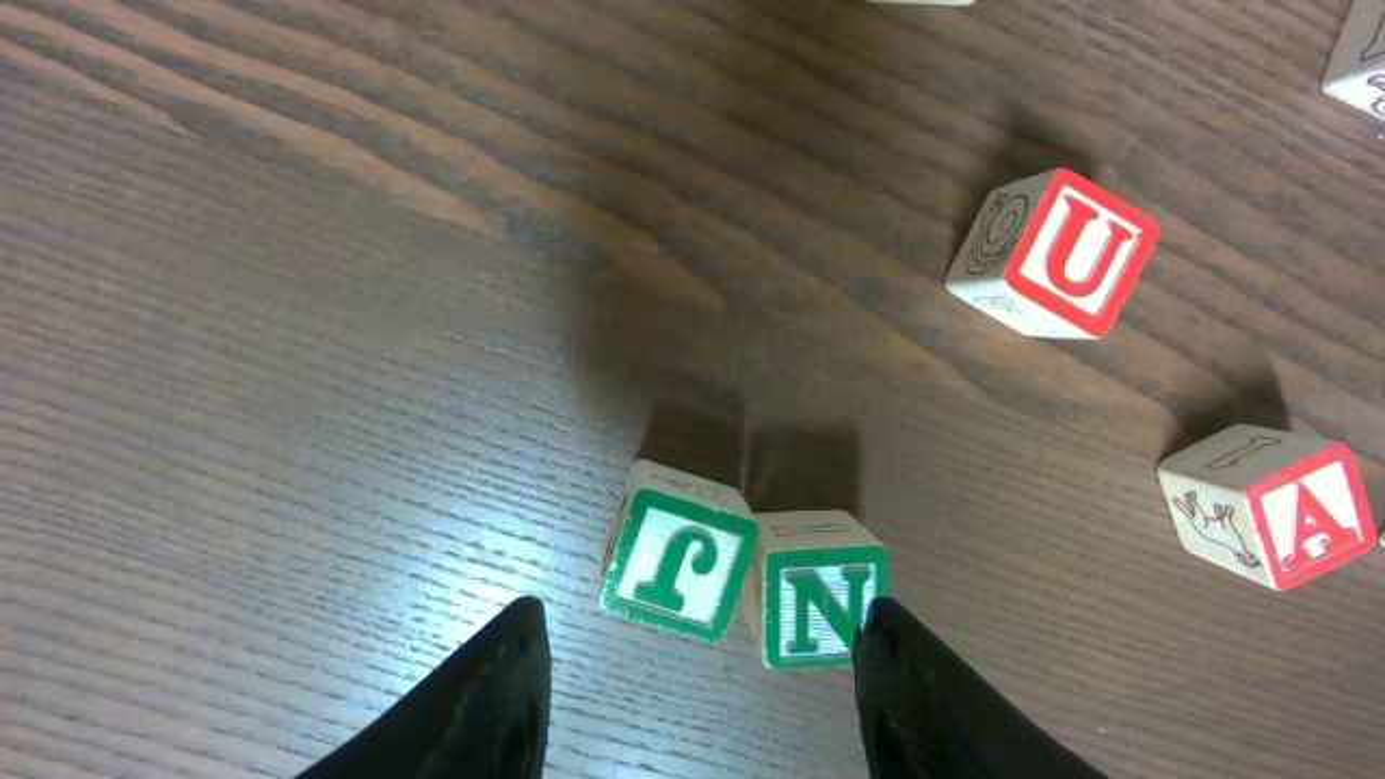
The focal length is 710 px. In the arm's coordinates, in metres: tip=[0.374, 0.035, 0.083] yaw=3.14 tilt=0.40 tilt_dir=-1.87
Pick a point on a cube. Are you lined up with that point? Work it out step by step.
Cube: at (680, 548)
Spot straight below the gripper: (658, 522)
Gap right in the picture ≈ 0.005 m
Gap up in the picture ≈ -0.006 m
Picture right, in the arm's axes = (cos(yaw), sin(yaw)) = (cos(3.14), sin(3.14)) = (-1.000, 0.002)
Picture up, in the arm's axes = (-sin(yaw), cos(yaw)) = (-0.002, -1.000)
Move = gap right × picture right + gap up × picture up = 0.005 × (-1.000, 0.002) + (-0.006) × (-0.002, -1.000) = (-0.005, 0.006) m
Target = tip + move = (0.374, 0.035) + (-0.005, 0.006) = (0.369, 0.041) m
Length of the move = √((-0.005)² + 0.006²) = 0.008 m
Lined up (within 0.02 m)? 0.008 < 0.02, so yes
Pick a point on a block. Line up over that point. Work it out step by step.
Block: at (1061, 245)
Spot straight below the gripper: (658, 522)
Gap right in the picture ≈ 0.092 m
Gap up in the picture ≈ 0.062 m
Picture right, in the arm's axes = (cos(yaw), sin(yaw)) = (cos(3.14), sin(3.14)) = (-1.000, 0.002)
Picture up, in the arm's axes = (-sin(yaw), cos(yaw)) = (-0.002, -1.000)
Move = gap right × picture right + gap up × picture up = 0.092 × (-1.000, 0.002) + 0.062 × (-0.002, -1.000) = (-0.092, -0.062) m
Target = tip + move = (0.374, 0.035) + (-0.092, -0.062) = (0.282, -0.027) m
Length of the move = √((-0.092)² + (-0.062)²) = 0.111 m
Already lined up (within 0.02 m)? 0.111 ≥ 0.02, so no
